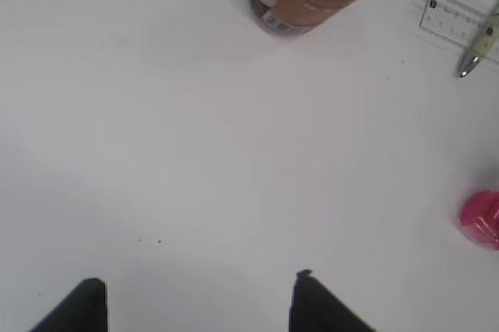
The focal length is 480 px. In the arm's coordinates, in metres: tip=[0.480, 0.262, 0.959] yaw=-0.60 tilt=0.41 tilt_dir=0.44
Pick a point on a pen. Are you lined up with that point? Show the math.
Pen: at (492, 28)
Spot straight below the gripper: (129, 228)
Gap right in the image ≈ 0.256 m
Gap up in the image ≈ 0.141 m
Image right, in the arm's axes = (cos(yaw), sin(yaw)) = (cos(-0.60), sin(-0.60)) = (0.825, -0.565)
Image up, in the arm's axes = (-sin(yaw), cos(yaw)) = (0.565, 0.825)
Move = gap right × image right + gap up × image up = 0.256 × (0.825, -0.565) + 0.141 × (0.565, 0.825) = (0.291, -0.028) m
Goal = tip + move = (0.480, 0.262) + (0.291, -0.028) = (0.771, 0.234) m
Distance to move = √(0.291² + (-0.028)²) = 0.292 m
Lined up (within 0.02 m)? 0.292 ≥ 0.02, so no
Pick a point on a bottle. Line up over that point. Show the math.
Bottle: at (481, 216)
Spot straight below the gripper: (129, 228)
Gap right in the image ≈ 0.243 m
Gap up in the image ≈ 0.008 m
Image right, in the arm's axes = (cos(yaw), sin(yaw)) = (cos(-0.60), sin(-0.60)) = (0.825, -0.565)
Image up, in the arm's axes = (-sin(yaw), cos(yaw)) = (0.565, 0.825)
Move = gap right × image right + gap up × image up = 0.243 × (0.825, -0.565) + 0.008 × (0.565, 0.825) = (0.205, -0.131) m
Goal = tip + move = (0.480, 0.262) + (0.205, -0.131) = (0.685, 0.131) m
Distance to move = √(0.205² + (-0.131)²) = 0.243 m
Lined up to begin with (within 0.02 m)? 0.243 ≥ 0.02, so no
